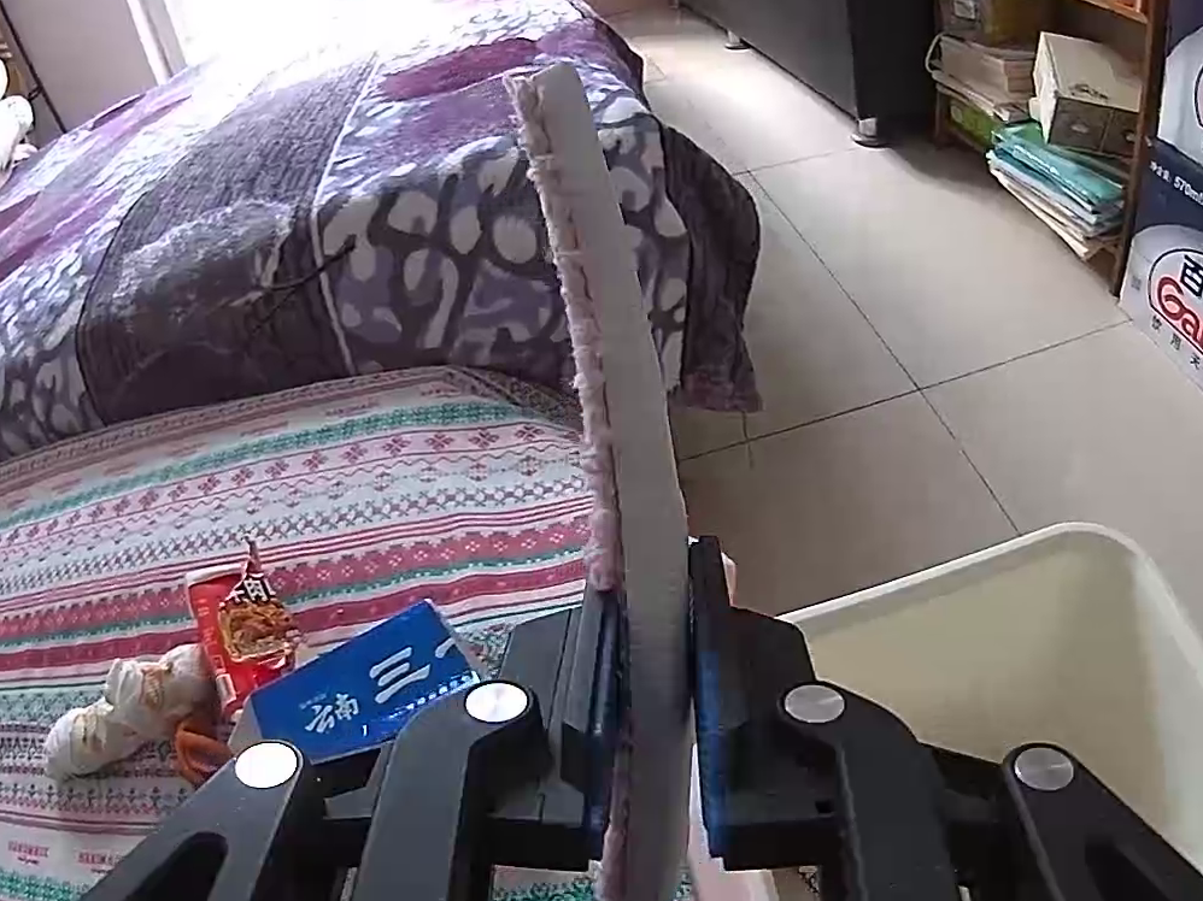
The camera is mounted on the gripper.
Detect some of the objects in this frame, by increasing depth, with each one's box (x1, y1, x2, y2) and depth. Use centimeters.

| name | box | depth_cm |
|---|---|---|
| blue box | [247, 601, 480, 764] | 27.2 |
| red snack bag | [187, 543, 300, 720] | 28.9 |

